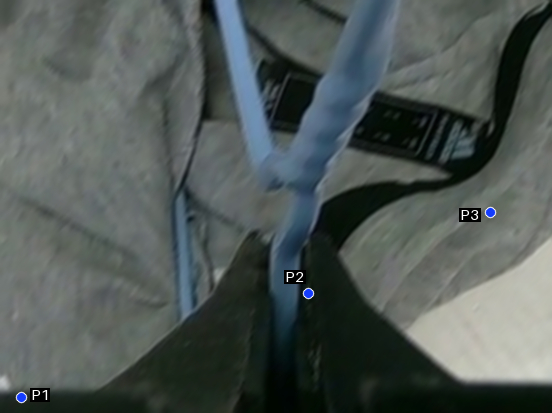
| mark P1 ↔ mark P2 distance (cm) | 7.9 |
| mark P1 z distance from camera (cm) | 3.6 |
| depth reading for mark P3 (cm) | 20.3 |
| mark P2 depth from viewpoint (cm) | 11.3 |
